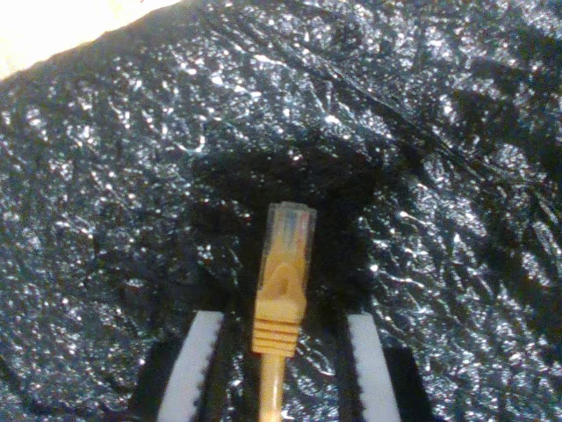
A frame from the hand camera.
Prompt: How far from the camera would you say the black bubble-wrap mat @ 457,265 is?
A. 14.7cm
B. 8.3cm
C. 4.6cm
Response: A

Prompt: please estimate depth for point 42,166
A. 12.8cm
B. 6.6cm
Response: A

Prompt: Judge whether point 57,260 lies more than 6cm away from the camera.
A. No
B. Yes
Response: B

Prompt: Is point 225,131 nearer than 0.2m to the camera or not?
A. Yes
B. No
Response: A

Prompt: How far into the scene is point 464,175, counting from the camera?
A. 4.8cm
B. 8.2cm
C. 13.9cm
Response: C

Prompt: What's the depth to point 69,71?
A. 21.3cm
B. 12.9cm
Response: B

